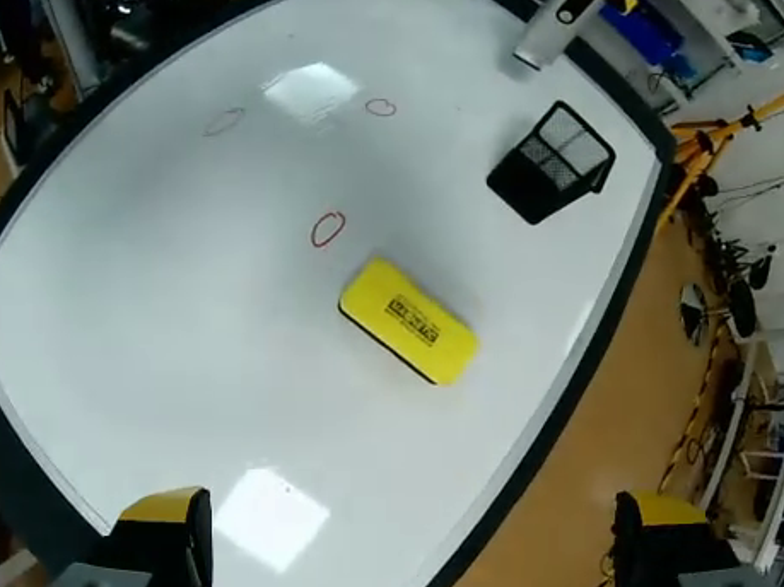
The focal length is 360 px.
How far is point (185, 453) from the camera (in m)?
0.238
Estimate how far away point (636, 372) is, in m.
1.430
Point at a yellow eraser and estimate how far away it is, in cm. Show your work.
Location: (383, 302)
Edge pixels: (356, 279), (464, 368)
Apparent size = √((464 − 356)² + (368 − 279)²) = 140 px
Actual size ≈ 10.9 cm
Distance from the camera = focal length × actual size ÷ apparent size = 360 × 10.9 ÷ 140 = 28.0 cm
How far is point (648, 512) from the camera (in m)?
0.070
